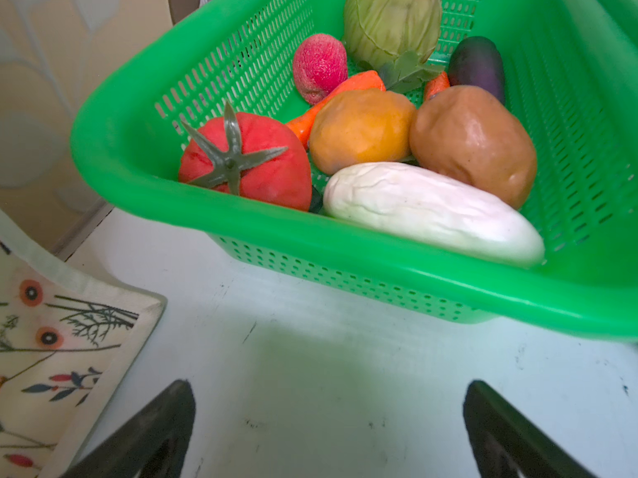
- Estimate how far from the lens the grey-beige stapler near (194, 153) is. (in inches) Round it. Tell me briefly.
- I can't spot any grey-beige stapler.
- From point (84, 169), how far is the scuffed white table near (321, 343), in inches? Round it. Answer in a sentence.
- Taking depth into account, point (84, 169) and the scuffed white table near (321, 343) are 5 inches apart.
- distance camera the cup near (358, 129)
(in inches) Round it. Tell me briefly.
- I can't see the cup here.
